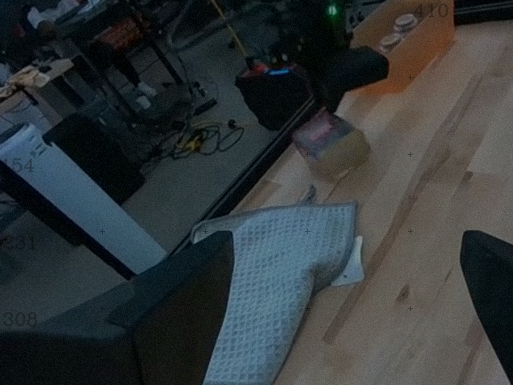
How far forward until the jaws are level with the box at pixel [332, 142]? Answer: 37.8 centimetres
